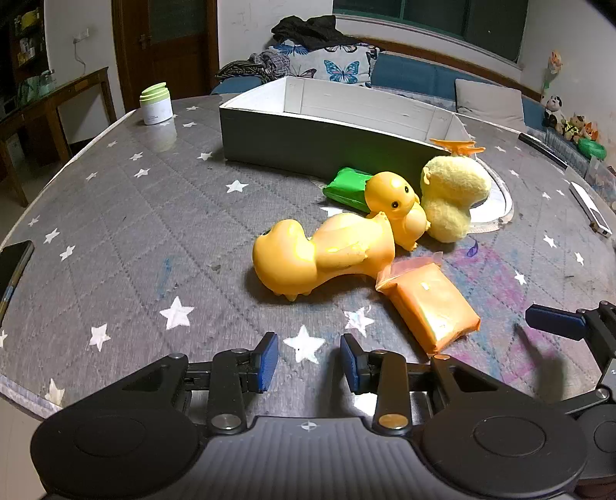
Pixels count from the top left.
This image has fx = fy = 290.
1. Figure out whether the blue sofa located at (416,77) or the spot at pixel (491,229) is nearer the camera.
spot at pixel (491,229)
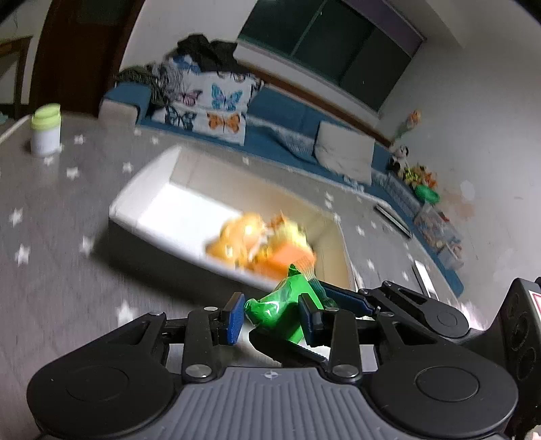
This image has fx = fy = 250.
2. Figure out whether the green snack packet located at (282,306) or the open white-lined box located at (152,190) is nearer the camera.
green snack packet
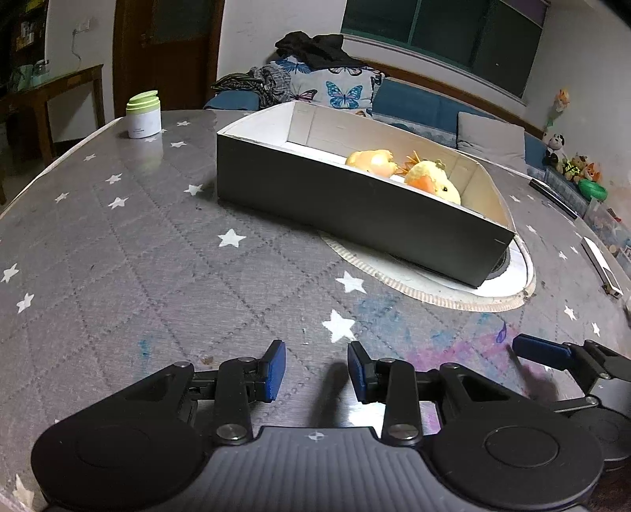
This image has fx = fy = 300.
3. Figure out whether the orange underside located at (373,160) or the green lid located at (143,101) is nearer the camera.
orange underside
